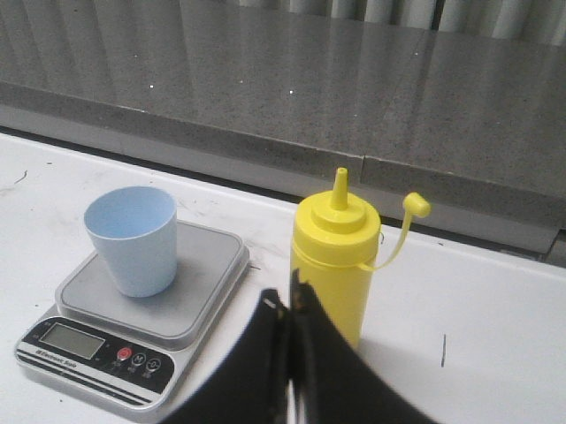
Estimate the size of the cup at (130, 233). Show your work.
Real size: about 9.9 cm
Edge pixels: (130, 186), (130, 296)
Size in pixels = 296 - 186 = 110 px
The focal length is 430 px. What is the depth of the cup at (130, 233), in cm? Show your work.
Depth = focal length * real size / size in pixels = 430 * 9.9 / 110 = 38.7 cm
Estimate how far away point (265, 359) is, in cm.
7.9
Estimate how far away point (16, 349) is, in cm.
37.5
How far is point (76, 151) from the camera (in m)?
0.690
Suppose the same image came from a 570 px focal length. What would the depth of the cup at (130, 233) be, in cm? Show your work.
Depth = focal length * real size / size in pixels = 570 * 9.9 / 110 = 51.3 cm
